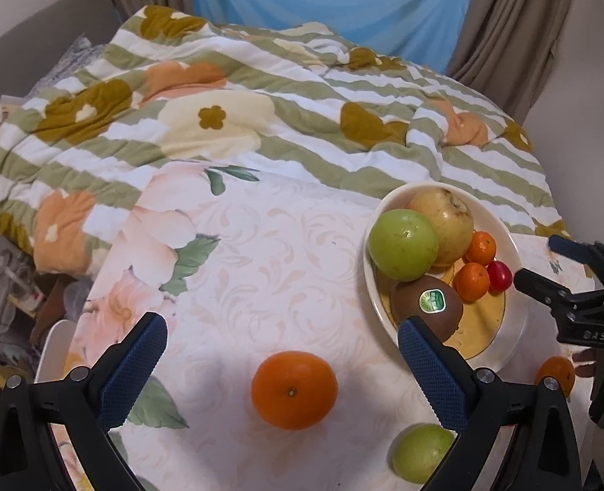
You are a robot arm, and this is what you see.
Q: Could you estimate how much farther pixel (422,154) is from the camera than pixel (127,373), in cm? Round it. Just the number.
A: 45
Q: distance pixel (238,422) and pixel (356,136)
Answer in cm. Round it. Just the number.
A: 60
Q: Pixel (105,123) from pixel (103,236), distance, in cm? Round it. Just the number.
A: 41
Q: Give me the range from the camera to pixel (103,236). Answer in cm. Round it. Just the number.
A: 43
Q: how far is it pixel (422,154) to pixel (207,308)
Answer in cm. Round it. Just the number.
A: 51
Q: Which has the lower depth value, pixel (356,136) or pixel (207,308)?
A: pixel (207,308)
